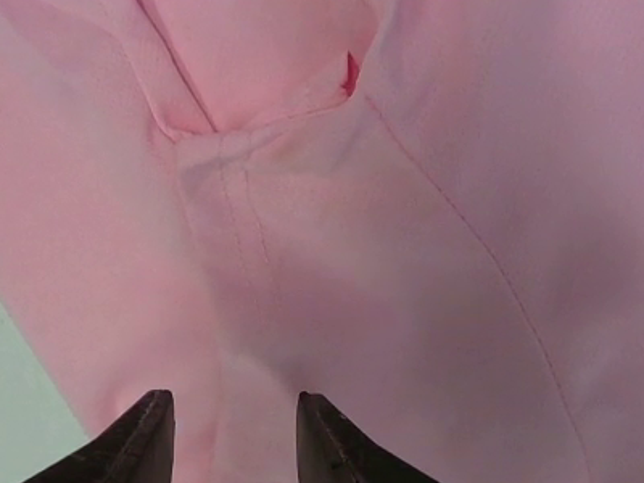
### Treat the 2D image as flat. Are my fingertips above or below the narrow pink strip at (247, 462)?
above

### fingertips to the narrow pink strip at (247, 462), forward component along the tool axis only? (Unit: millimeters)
approximately 20 mm

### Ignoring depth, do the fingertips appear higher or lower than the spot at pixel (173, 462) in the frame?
higher

